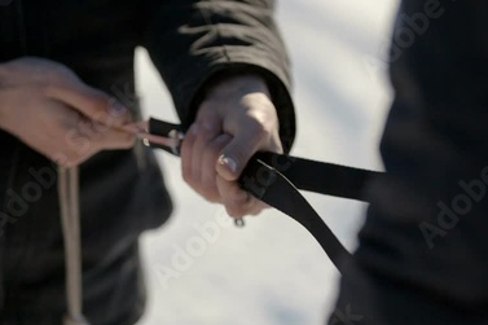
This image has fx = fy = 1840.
**Tell me the width of the jacket cuff at (236, 69) in the real world.
1) 0.26 m
2) 0.13 m
3) 0.52 m**
2) 0.13 m

**Distance, the black harness strap at (289, 184) to the jacket cuff at (236, 69)?
1) 0.12 m
2) 0.26 m**
2) 0.26 m

**The black harness strap at (289, 184) — depth?
1) 1.86 m
2) 0.23 m
3) 0.92 m
4) 0.46 m**
1) 1.86 m

